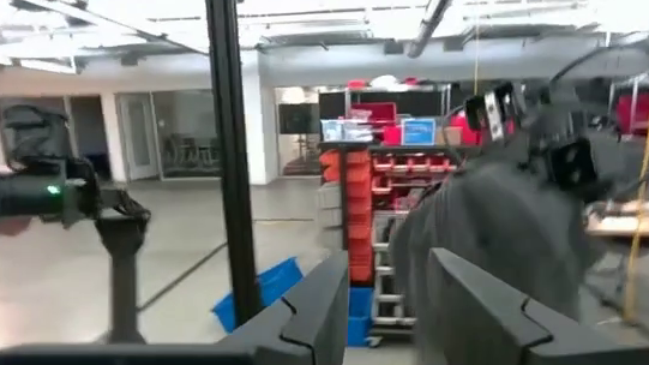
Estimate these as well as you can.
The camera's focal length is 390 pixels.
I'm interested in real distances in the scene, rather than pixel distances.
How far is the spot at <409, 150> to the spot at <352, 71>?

3.54 m

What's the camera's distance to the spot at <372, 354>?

2.19 m

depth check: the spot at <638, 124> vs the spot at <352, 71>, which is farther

the spot at <352, 71>

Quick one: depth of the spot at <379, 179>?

2.40 m

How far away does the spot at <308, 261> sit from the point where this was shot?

3.64 m

